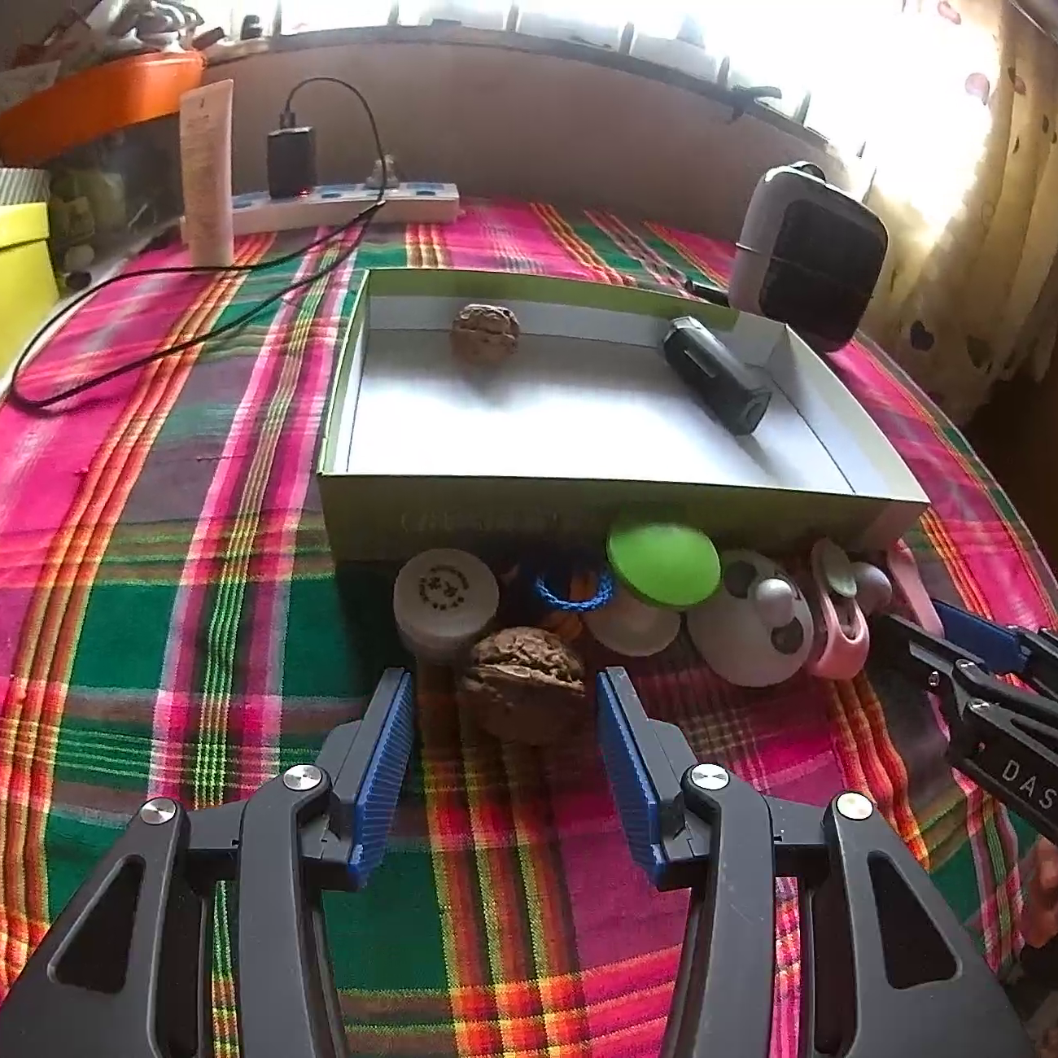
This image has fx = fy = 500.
The physical width of the walnut at column 524, row 681 comes out to 0.028 meters.
The walnut at column 524, row 681 is at a depth of 0.110 meters.
